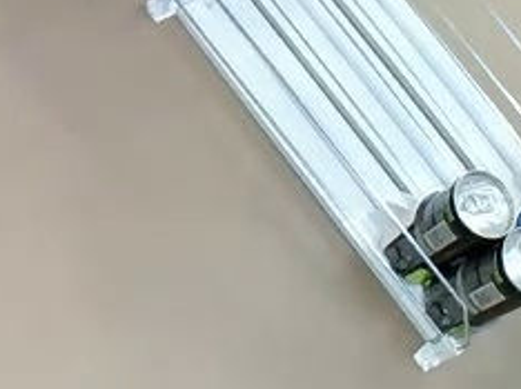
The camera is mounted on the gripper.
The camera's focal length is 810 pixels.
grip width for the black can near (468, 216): 0.05 metres
